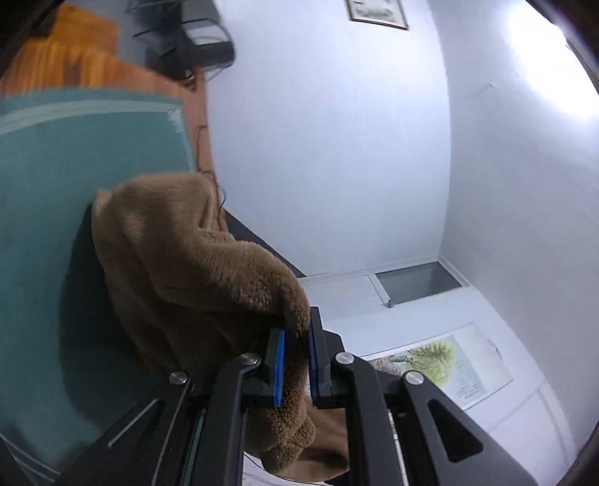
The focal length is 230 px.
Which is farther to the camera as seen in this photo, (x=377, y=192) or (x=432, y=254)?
(x=432, y=254)

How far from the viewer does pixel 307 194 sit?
213.6 cm

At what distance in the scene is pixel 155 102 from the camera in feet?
1.09

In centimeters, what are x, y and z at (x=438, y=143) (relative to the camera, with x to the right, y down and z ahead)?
(153.4, -119.2, 189.4)

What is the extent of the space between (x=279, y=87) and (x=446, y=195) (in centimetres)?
216.7

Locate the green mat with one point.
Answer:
(56, 194)

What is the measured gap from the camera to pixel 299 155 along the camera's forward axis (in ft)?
6.32

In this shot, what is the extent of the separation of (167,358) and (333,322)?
6.504 ft

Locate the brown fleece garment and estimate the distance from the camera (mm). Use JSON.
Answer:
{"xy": [176, 269], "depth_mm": 106}

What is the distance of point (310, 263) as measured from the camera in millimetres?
2578

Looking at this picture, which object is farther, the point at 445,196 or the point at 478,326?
the point at 445,196

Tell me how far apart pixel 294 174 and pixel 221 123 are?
2.685 feet

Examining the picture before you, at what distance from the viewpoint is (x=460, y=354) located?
1.42 m

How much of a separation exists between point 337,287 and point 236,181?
1.52 metres

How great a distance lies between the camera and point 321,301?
2304 millimetres

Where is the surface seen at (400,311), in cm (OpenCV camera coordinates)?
(101.7, 54.1, 200.4)

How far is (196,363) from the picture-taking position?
0.416 ft

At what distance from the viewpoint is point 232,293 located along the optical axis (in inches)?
3.90
